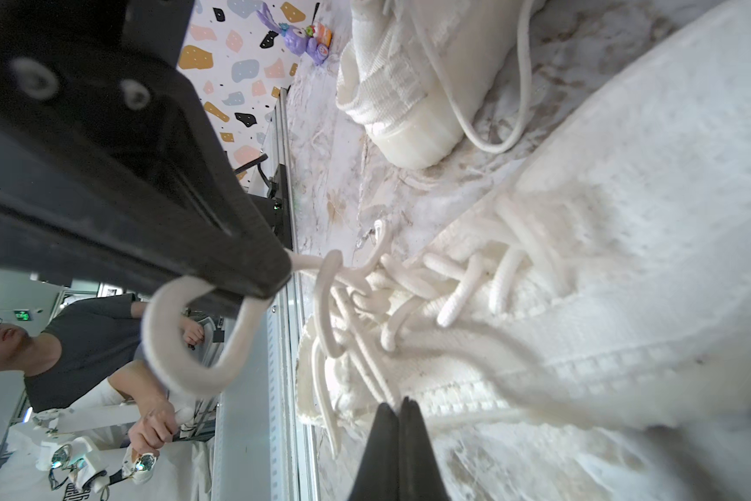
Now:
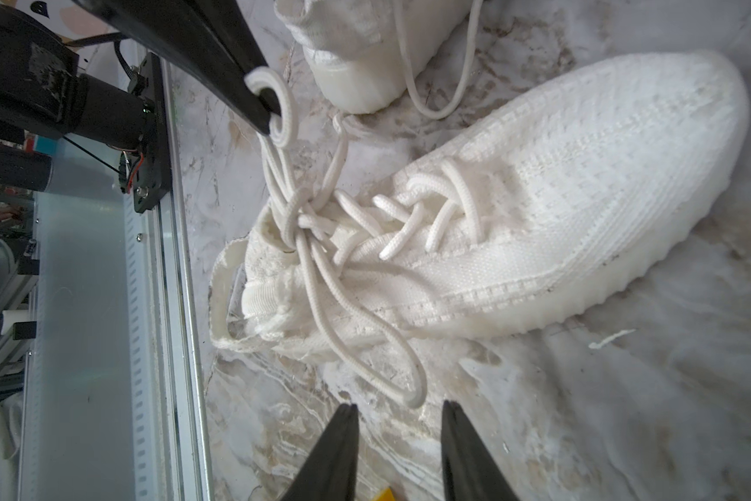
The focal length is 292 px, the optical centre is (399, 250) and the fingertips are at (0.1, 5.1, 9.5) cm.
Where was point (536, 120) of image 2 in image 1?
[620, 119]
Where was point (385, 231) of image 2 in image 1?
[439, 293]
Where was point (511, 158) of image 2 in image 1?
[594, 176]
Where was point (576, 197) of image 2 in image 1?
[717, 210]
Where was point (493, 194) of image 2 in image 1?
[577, 226]
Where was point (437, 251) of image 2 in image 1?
[507, 311]
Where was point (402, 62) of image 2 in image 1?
[452, 108]
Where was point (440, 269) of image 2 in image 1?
[518, 334]
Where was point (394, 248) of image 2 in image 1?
[450, 313]
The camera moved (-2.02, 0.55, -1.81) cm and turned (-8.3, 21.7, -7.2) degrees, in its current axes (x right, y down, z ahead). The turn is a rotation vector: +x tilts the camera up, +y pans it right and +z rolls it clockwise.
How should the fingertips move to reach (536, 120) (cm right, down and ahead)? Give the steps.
Same point in image 1: (620, 119)
Lens distortion: small
With the camera's turn undone = (620, 119) rotated by (8.3, -21.7, 7.2) degrees = (502, 115)
Disparity in x = 502 - 536 = -34 px
Pixels from centre = 502 - 399 = 103 px
Depth = (focal length × move right - pixels from centre × move ahead) / disparity = (292 × (-2.02) - 103 × (-1.81)) / (-34) = (-589.84 - (-186.43)) / (-34) = -403.41 / (-34) = 11.9 cm
Right of the camera ≈ 5.6 cm
Down from the camera ≈ -5.0 cm
From the fingertips = (right, down, depth) - fingertips = (5.6, -5.0, 11.9) - (0.1, 5.1, 9.5) = (5.5, -10.1, 2.4) cm
Between the fingers? no
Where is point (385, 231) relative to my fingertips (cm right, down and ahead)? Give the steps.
Same point in image 1: (439, 293)
Lens distortion: small
With the camera's turn undone = (439, 293) rotated by (8.3, -21.7, 7.2) degrees = (324, 248)
Disparity in x = 324 - 385 = -61 px
Pixels from centre = 324 - 399 = -75 px
Depth = (focal length × move right - pixels from centre × move ahead) / disparity = (292 × (-2.02) - (-75) × (-1.81)) / (-61) = (-589.84 - 135.75) / (-61) = -725.59 / (-61) = 11.9 cm
Right of the camera = (x - centre x) × depth / focal length = (385 - 399) × 11.9 / 292 = -0.6 cm
Down from the camera = (y - centre y) × depth / focal length = (231 - 250) × 11.9 / 292 = -0.8 cm
From the fingertips = (right, down, depth) - fingertips = (-0.6, -0.8, 11.9) - (0.1, 5.1, 9.5) = (-0.7, -5.9, 2.4) cm
Between the fingers? no
